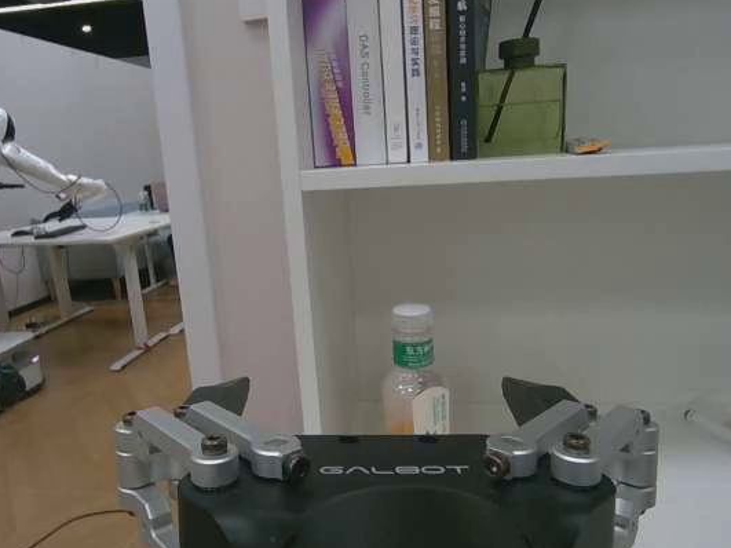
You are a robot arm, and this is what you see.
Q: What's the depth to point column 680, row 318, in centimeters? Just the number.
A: 71.5
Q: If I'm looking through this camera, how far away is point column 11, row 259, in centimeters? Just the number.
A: 376.6
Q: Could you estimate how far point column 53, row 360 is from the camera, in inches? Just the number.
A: 123.1
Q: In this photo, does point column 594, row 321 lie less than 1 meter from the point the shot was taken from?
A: Yep.
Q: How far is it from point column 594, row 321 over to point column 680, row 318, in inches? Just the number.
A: 4.2
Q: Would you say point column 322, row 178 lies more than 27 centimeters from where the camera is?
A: Yep.
